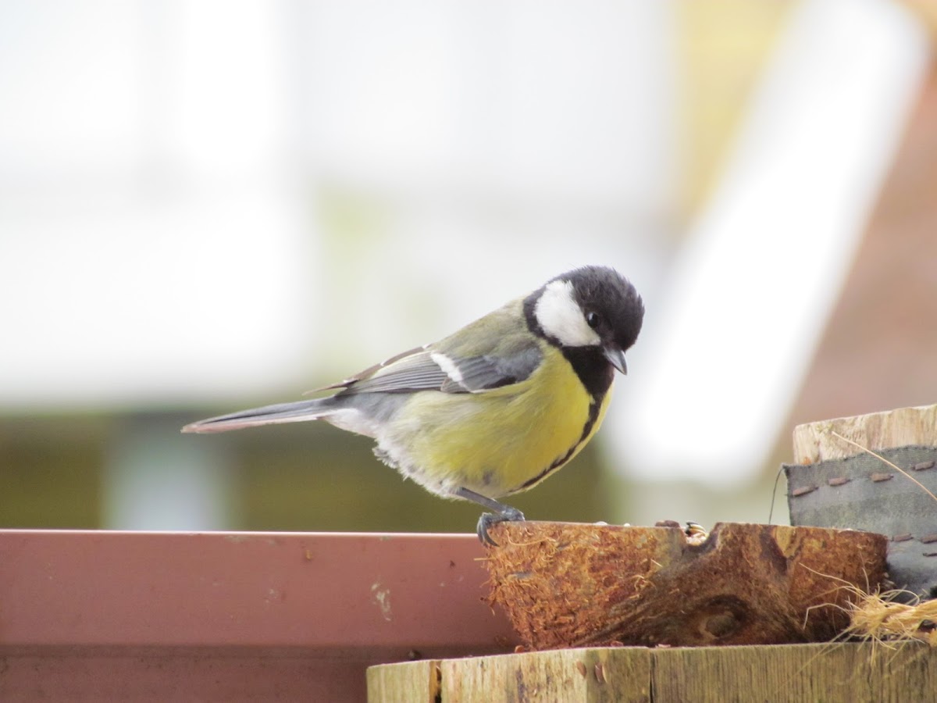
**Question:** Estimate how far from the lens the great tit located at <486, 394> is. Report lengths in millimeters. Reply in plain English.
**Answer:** The distance between the lens and the great tit located at <486, 394> is 468 millimeters.

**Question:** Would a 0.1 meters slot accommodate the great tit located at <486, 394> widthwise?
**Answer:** Yes

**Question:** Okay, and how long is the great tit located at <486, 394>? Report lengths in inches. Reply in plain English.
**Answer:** Measured along its longest side, the great tit located at <486, 394> is about 5.2 inches.

